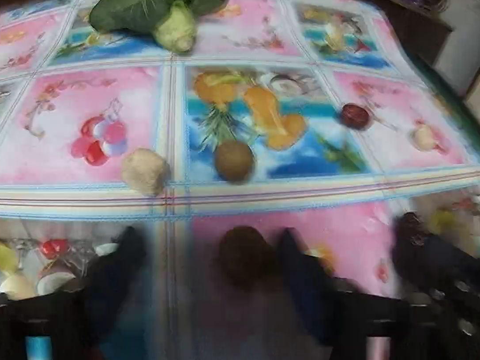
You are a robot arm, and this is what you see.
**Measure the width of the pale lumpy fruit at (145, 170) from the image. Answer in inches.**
roughly 1.0 inches

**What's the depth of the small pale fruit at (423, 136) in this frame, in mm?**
roughly 177 millimeters

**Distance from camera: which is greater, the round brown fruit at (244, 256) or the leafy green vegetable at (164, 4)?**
the leafy green vegetable

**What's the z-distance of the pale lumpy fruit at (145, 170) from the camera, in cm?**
roughly 13.4 centimeters

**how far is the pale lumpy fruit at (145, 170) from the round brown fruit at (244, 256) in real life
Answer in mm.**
roughly 64 millimeters

